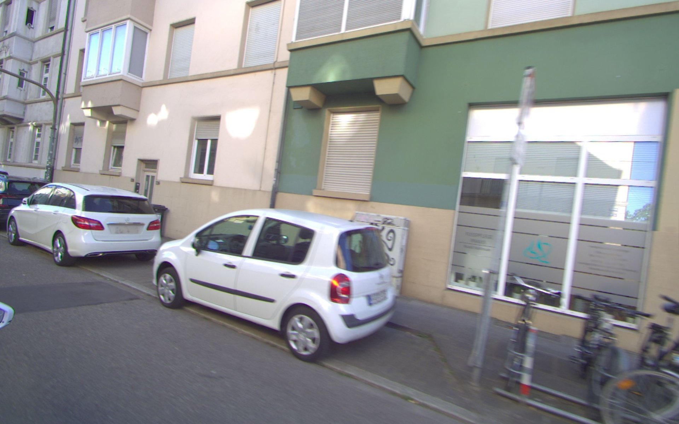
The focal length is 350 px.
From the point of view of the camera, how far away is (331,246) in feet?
12.8

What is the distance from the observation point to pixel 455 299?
6786mm

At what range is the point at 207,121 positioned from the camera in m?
11.3

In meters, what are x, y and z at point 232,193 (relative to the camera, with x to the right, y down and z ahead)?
(-3.17, -0.80, 10.18)

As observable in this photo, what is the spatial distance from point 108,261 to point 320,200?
16.0ft

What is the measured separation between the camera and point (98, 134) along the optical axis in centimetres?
1464

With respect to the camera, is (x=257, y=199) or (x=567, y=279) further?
(x=257, y=199)

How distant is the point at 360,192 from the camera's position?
326 inches

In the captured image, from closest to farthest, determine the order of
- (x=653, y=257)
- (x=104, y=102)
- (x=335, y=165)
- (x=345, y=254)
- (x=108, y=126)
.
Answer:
(x=345, y=254) < (x=653, y=257) < (x=335, y=165) < (x=104, y=102) < (x=108, y=126)

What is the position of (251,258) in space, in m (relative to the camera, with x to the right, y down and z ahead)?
(-1.10, 0.44, 4.31)

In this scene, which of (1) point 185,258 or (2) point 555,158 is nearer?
(1) point 185,258

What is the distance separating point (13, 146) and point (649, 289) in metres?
27.5

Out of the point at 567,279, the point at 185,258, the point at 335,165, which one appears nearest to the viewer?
the point at 185,258

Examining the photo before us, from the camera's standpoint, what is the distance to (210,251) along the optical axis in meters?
4.80

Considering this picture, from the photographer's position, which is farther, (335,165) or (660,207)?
(335,165)

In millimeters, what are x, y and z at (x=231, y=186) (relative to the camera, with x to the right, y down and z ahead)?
(-3250, -1013, 10304)

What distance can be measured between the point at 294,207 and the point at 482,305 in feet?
16.1

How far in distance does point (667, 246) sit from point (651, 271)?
40 cm

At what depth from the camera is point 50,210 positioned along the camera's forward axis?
7.08 metres

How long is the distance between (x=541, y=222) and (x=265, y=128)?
7.09 metres

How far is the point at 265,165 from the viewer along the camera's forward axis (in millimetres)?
9616

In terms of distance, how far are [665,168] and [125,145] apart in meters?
15.8

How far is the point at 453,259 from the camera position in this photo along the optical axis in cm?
706
